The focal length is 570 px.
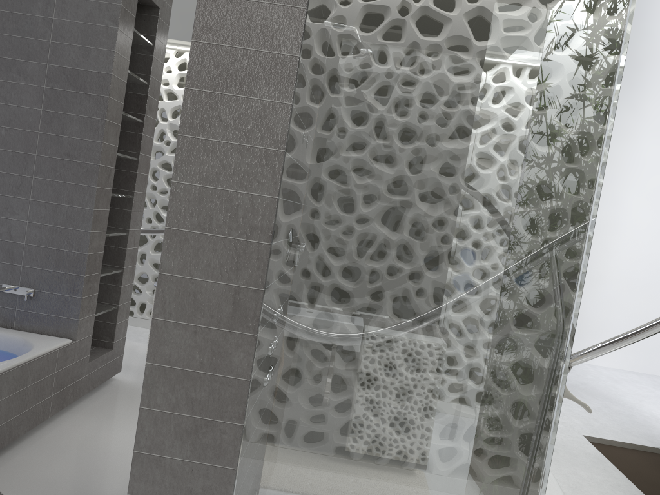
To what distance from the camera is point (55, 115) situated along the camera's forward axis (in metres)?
3.36

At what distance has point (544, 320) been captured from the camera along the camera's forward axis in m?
1.61

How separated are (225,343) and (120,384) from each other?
282cm

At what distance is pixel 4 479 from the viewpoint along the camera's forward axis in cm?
263

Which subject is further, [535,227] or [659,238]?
[659,238]

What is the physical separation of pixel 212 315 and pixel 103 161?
2.14 meters

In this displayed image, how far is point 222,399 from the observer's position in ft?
5.44

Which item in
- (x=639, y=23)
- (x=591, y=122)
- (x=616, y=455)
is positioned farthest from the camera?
(x=639, y=23)

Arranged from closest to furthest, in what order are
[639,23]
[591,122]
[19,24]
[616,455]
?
1. [591,122]
2. [19,24]
3. [616,455]
4. [639,23]

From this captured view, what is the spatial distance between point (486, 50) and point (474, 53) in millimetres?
36

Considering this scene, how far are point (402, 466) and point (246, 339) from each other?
1.90ft

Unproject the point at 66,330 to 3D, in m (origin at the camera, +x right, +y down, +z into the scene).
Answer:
(-1.58, 0.50, 3.42)

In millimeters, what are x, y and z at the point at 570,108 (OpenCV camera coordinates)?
(664, -383, 1576)

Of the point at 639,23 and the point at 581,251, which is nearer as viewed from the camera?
the point at 581,251

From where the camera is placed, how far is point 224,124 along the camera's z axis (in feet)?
5.31

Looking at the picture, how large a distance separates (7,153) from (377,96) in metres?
2.72

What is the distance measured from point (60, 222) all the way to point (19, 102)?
0.75 m

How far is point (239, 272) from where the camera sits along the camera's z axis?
1639 millimetres

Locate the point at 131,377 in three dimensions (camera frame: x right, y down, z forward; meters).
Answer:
(-1.49, 0.98, 4.29)

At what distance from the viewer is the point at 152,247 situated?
642cm

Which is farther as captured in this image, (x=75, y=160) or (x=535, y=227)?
(x=75, y=160)

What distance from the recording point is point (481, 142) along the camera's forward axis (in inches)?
62.7

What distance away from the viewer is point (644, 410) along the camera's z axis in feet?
20.6
